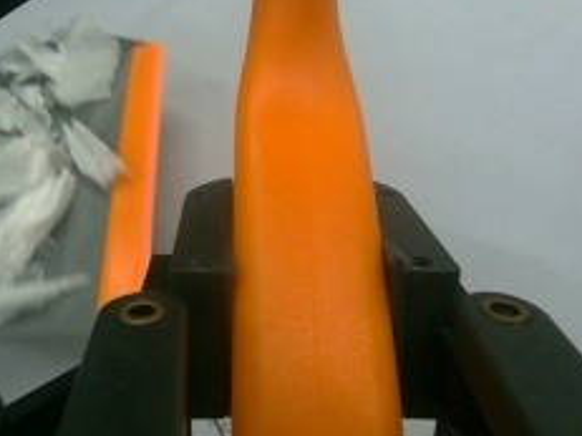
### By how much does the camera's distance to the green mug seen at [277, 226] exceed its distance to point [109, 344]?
no green mug in this image

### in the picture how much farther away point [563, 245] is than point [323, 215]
about 13.3cm

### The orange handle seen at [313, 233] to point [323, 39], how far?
about 4.4cm

